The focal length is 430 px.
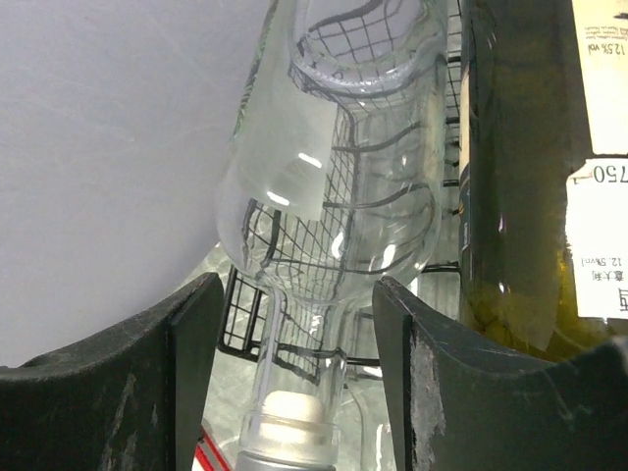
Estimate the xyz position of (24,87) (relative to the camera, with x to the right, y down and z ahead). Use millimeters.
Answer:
(-186, -95, 270)

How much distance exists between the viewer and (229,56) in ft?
1.141

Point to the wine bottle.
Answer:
(332, 147)

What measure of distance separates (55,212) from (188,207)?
0.364 feet

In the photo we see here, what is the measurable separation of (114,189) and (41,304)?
118mm

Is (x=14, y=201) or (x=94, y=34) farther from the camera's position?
(x=14, y=201)

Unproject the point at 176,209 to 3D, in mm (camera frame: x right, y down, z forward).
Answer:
(-127, -24, 392)

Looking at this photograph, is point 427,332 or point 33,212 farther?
point 33,212

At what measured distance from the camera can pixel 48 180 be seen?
30.8 cm

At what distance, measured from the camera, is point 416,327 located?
0.308 feet

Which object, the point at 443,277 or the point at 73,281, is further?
the point at 73,281

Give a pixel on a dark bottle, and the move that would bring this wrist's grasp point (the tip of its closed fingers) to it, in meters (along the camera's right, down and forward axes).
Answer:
(518,196), offset (0.068, -0.030, -0.019)

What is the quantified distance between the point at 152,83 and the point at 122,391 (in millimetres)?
298

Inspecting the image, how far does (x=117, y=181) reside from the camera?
34.2 centimetres

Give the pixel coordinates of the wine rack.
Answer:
(235,312)

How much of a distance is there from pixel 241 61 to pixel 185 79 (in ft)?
0.170

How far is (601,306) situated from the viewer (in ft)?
0.339

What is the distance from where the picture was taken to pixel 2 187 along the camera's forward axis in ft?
0.955

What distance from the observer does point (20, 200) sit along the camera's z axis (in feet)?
0.995

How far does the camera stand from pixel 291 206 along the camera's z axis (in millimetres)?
170
